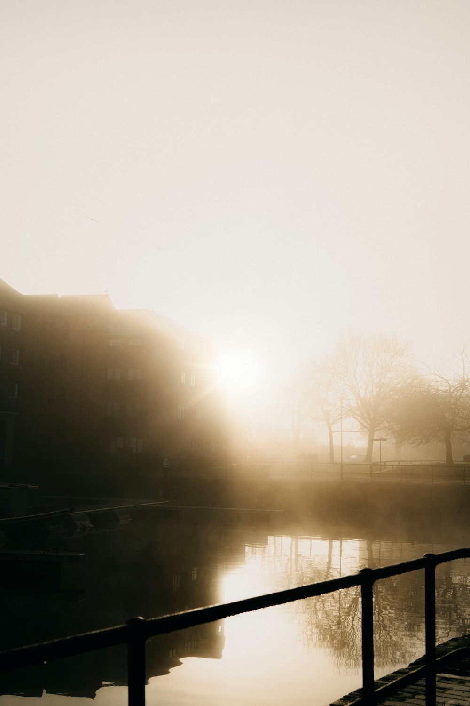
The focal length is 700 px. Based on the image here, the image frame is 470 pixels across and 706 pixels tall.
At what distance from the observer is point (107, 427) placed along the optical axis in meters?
60.6

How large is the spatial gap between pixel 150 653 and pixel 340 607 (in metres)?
5.35

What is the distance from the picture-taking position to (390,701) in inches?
214

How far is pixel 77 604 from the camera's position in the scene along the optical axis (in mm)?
17422

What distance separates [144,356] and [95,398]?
226 inches

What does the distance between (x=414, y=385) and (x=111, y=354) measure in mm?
26833

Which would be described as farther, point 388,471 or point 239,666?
point 388,471

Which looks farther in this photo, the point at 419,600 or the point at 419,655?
the point at 419,600

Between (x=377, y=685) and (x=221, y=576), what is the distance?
15910mm

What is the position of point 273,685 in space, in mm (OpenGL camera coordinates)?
(617, -5346, -11266)

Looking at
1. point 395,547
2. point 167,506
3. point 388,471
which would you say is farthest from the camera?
point 388,471

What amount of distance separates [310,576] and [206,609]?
58.5 feet

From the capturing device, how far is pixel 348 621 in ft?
50.1

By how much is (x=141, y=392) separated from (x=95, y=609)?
145 feet

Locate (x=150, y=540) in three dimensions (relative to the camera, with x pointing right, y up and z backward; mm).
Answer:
(-3433, -7620, -28469)

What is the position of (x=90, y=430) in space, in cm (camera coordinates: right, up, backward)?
(-1261, -673, -6088)

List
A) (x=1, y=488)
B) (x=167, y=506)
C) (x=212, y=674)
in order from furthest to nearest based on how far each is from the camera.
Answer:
(x=167, y=506)
(x=1, y=488)
(x=212, y=674)

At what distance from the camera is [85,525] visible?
31422 millimetres

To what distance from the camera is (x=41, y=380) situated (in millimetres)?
62531

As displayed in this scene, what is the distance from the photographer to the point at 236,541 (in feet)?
93.0

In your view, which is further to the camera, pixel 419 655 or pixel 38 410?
pixel 38 410

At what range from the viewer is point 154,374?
60.6 m

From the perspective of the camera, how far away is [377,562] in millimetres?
22516
